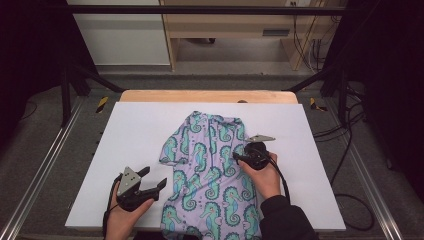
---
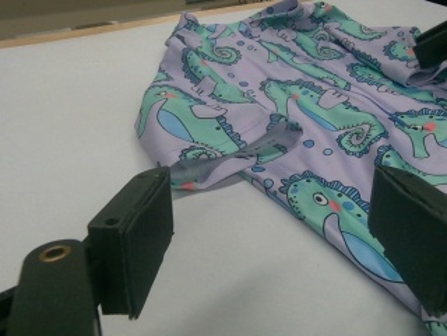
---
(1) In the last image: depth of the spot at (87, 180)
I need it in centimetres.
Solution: 19.2 cm
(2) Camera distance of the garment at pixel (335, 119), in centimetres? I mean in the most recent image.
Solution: 23.6 cm
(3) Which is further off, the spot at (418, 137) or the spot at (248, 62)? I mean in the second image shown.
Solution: the spot at (248, 62)
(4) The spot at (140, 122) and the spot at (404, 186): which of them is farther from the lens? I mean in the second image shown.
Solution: the spot at (140, 122)
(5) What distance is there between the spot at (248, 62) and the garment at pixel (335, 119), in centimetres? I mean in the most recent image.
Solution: 12.3 cm
